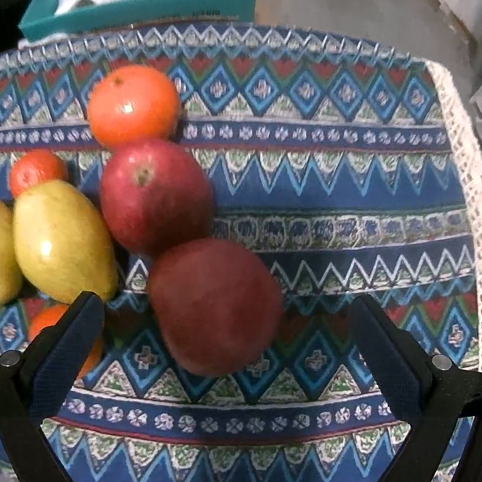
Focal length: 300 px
If I tell a helper to swap the yellow-green fruit seen at (60,233) with the dark red apple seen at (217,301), in which direction would they carry the dark red apple across the image, right or left?
left
If a divider were set up midway between the dark red apple and the small orange seen at (135,103), which compartment would the small orange seen at (135,103) end up in, from the camera's view: right or left?
left
To push the small orange seen at (135,103) out of the shot without it ever being centred, should the camera turn left or right?
right
